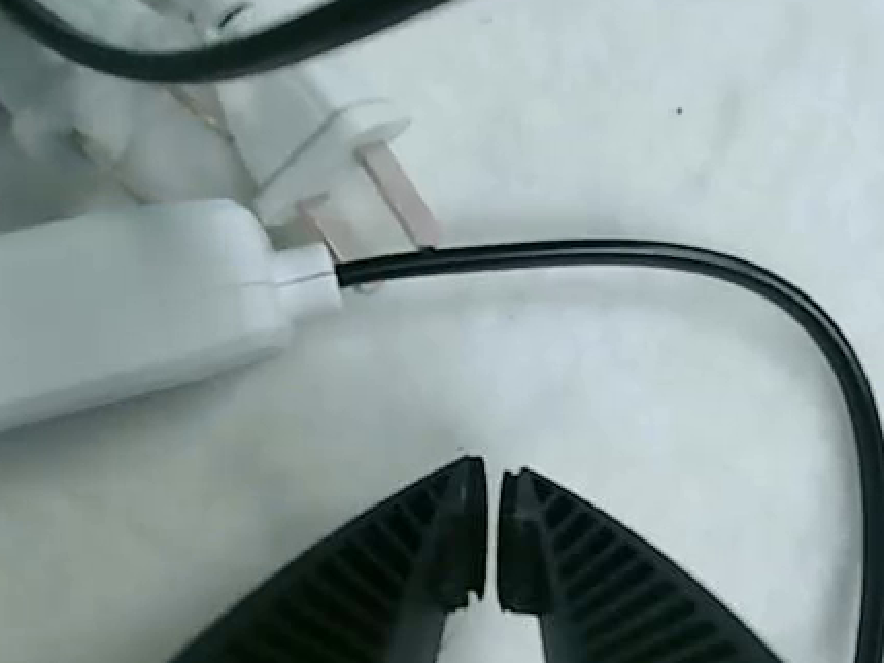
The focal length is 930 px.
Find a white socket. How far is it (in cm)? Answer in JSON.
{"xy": [58, 326], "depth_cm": 11.9}
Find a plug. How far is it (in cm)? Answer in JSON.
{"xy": [347, 159], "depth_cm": 12.8}
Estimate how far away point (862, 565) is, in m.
0.131
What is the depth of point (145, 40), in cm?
12.6
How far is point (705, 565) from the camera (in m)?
0.129
